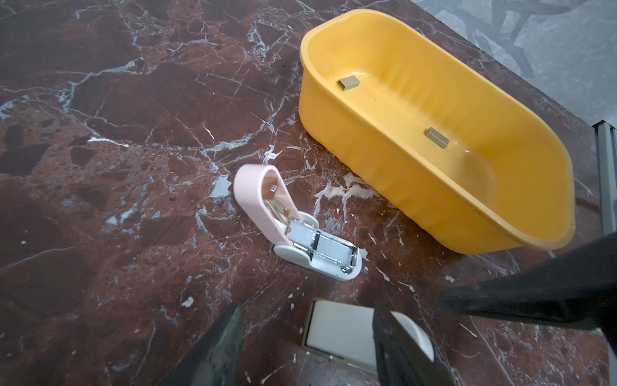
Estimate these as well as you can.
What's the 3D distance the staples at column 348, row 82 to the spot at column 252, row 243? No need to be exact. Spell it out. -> Twenty-one centimetres.
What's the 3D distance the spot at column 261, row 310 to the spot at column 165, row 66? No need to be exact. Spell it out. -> Twenty-three centimetres.
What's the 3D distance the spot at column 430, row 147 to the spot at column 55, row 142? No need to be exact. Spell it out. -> Thirty-four centimetres.
